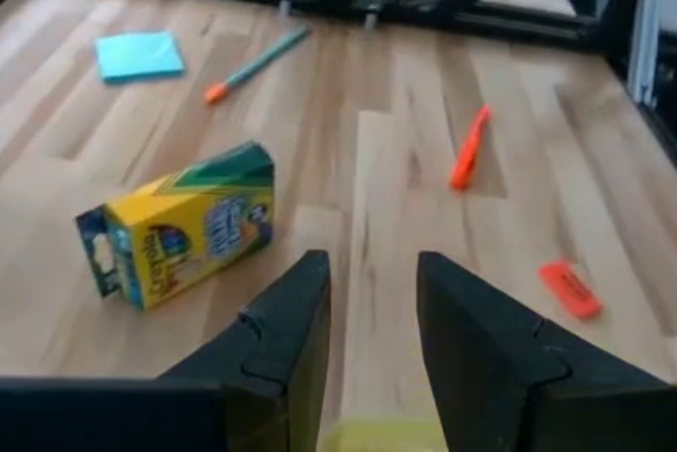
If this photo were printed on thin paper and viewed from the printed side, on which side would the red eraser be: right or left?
right
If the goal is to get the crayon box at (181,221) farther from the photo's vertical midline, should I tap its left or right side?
right
